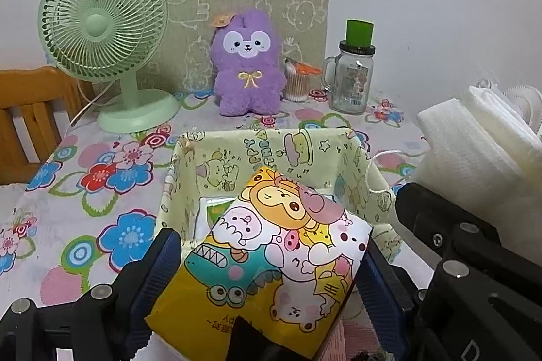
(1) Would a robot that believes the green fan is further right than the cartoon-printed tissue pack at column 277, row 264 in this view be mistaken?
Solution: Yes.
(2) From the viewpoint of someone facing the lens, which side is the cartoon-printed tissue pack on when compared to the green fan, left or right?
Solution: Left.
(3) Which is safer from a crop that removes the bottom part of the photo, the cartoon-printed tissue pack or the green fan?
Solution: The green fan.
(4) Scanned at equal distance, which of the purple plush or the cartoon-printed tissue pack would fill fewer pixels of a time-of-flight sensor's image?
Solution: The cartoon-printed tissue pack.
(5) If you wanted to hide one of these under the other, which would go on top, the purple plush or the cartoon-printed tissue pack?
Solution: The purple plush.
